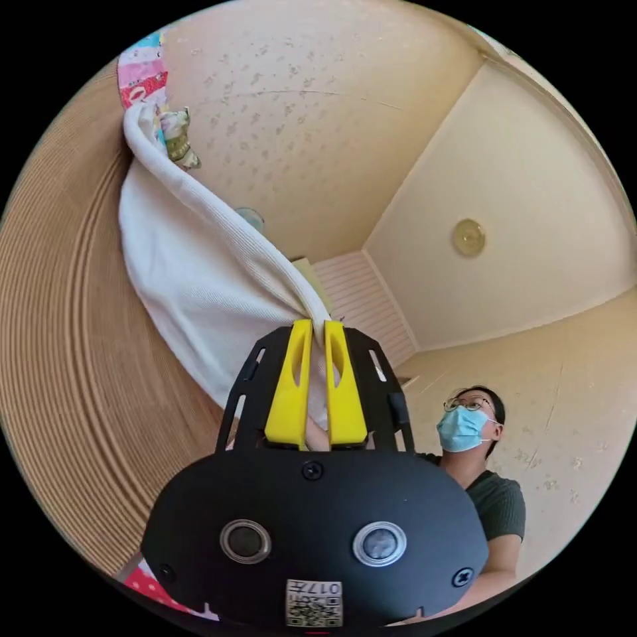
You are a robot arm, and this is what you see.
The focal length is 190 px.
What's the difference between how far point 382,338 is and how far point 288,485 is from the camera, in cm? 326.1 cm
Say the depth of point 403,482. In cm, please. 4.1 cm
